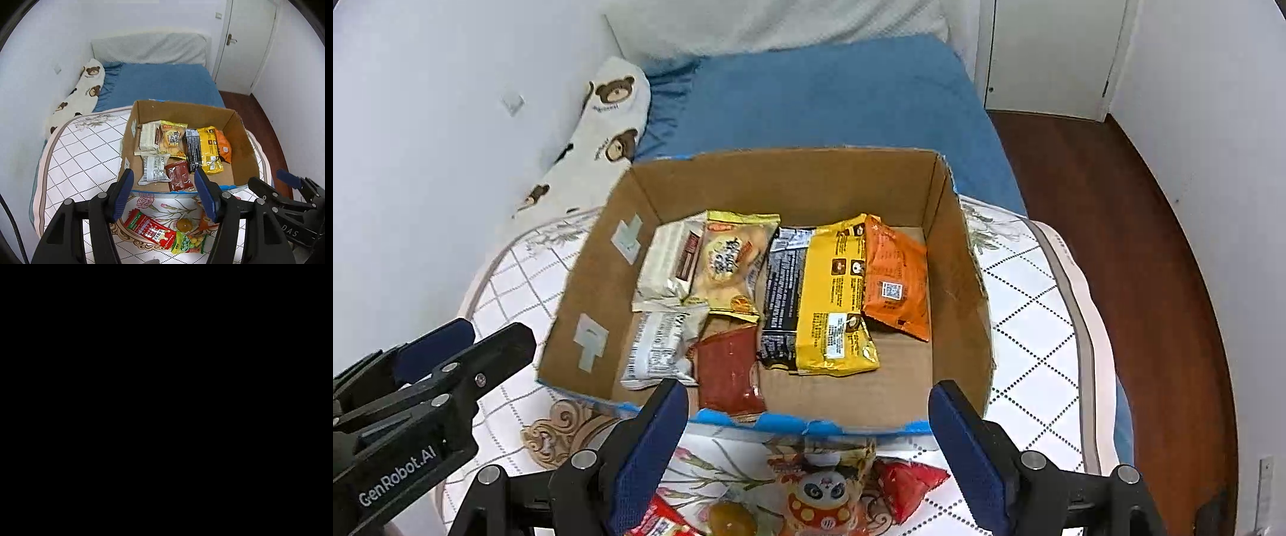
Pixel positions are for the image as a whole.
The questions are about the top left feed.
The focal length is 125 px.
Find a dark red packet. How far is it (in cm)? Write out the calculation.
Location: (179, 175)
Edges: (169, 179), (189, 174)
Size in pixels = √((189 − 169)² + (179 − 174)²) = 21 px
True size ≈ 5.4 cm
Depth = focal length × true size / size in pixels = 125 × 5.4 / 21 = 32.1 cm
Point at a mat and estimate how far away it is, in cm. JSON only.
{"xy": [81, 154], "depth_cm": 31.2}
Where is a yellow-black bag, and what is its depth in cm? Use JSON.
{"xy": [205, 150], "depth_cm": 33.8}
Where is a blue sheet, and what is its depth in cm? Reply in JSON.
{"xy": [163, 85], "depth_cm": 109.6}
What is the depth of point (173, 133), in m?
0.36
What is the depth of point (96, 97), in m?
0.98
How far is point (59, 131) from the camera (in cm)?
34.7
